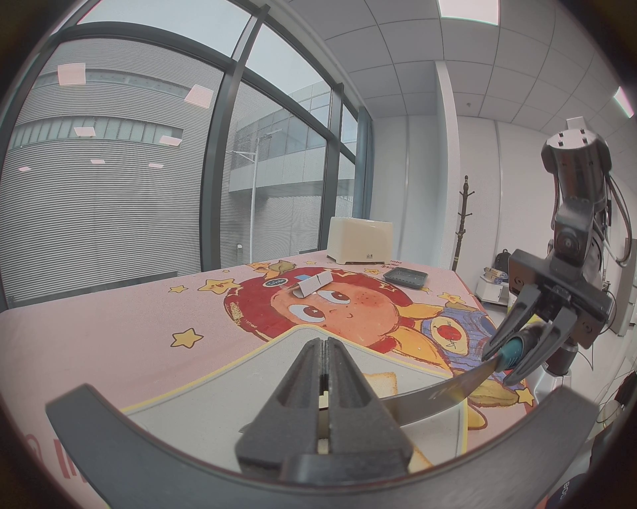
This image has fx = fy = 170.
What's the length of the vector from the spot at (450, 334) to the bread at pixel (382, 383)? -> around 0.5 feet
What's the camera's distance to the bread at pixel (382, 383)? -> around 0.4 feet
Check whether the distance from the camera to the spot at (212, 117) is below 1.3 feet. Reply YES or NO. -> NO
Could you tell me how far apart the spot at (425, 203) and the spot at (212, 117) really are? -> around 9.1 feet
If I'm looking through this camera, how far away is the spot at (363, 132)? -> around 7.6 feet
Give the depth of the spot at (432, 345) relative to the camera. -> around 0.6 feet
